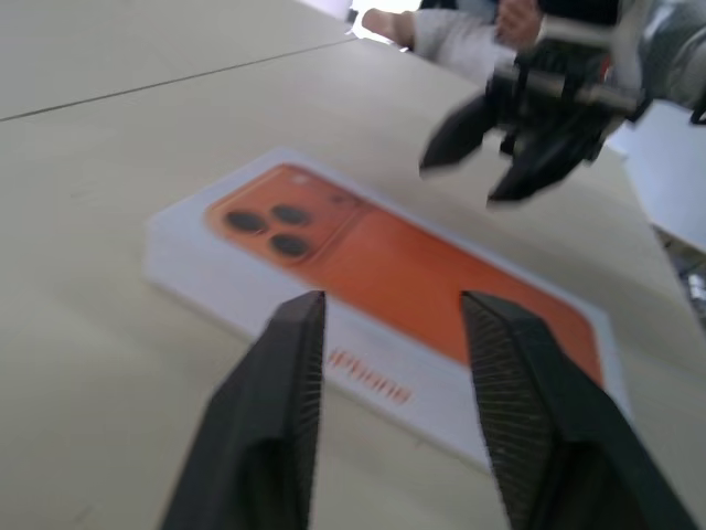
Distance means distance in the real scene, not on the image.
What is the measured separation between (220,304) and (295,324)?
90mm

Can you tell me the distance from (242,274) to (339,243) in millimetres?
44

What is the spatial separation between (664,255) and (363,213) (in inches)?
12.30

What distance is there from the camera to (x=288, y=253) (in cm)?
16.5

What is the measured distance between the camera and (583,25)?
8.57 inches

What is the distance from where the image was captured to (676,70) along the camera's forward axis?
0.811 ft

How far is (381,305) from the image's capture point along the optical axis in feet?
0.527

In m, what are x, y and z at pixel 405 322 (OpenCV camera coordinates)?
(0.019, 0.021, 0.159)

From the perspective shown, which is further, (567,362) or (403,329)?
(403,329)

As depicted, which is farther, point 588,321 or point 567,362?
point 588,321

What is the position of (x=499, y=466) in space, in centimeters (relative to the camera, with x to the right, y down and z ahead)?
(2.6, 3.6, 7.7)

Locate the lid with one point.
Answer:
(442, 275)

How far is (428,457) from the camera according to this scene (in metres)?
0.143

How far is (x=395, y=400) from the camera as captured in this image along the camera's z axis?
0.500ft

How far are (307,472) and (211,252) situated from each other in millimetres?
105

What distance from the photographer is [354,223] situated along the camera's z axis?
0.198m

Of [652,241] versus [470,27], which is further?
[470,27]

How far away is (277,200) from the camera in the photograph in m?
0.189
